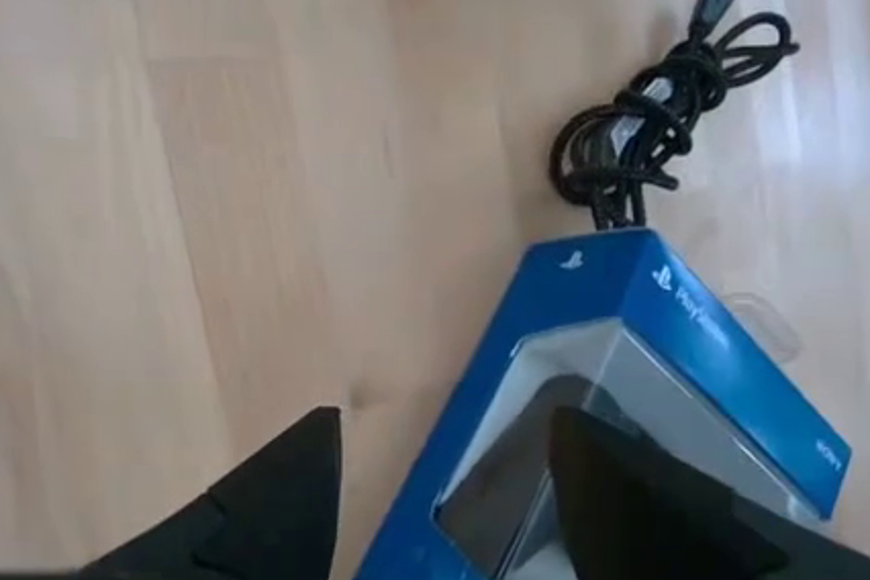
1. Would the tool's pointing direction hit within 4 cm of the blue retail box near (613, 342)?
no
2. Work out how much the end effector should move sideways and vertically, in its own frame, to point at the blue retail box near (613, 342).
right by 6.4 cm / down by 2.8 cm
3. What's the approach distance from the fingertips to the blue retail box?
11.3 cm
